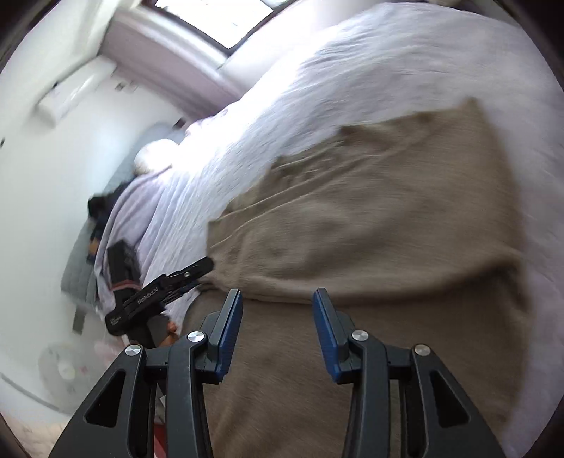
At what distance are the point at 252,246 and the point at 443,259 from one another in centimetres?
21.1

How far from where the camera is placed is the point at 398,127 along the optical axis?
6.70 inches

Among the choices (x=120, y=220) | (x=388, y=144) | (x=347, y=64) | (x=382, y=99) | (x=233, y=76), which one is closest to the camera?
(x=388, y=144)

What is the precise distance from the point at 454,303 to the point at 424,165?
0.111 metres

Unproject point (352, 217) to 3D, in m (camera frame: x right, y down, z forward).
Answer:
(0.065, -0.020, 0.175)

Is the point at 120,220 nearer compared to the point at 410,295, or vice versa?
the point at 410,295

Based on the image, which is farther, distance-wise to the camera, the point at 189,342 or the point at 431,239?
the point at 431,239

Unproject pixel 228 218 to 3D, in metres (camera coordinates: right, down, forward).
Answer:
(-0.081, -0.037, 0.363)

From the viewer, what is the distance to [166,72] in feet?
4.748

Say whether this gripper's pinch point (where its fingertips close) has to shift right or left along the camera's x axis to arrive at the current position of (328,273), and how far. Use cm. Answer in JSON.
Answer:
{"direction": "right", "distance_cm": 4.0}

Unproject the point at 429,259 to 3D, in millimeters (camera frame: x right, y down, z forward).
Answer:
(92, 11, 107)

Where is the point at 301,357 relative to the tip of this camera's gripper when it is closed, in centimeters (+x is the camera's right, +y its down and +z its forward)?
(1.7, 4.7, 1.0)

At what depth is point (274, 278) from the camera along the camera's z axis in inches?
8.27

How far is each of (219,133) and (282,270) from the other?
1099 mm

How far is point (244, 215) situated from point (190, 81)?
82.66 inches

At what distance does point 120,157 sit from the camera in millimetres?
1481

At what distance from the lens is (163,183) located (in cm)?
112.8

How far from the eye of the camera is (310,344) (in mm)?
140

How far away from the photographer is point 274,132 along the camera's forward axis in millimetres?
418

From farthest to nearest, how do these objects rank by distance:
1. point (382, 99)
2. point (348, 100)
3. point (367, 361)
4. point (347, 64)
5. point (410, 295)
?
1. point (347, 64)
2. point (348, 100)
3. point (382, 99)
4. point (410, 295)
5. point (367, 361)

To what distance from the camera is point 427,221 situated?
0.119 meters

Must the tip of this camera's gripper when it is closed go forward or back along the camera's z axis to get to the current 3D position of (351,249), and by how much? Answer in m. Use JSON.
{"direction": "forward", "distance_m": 0.031}

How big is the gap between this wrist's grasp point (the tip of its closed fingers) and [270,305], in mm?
68

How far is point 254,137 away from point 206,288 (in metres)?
0.404

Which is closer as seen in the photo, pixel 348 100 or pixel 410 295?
pixel 410 295

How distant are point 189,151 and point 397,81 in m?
1.381

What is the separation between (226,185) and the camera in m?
0.501
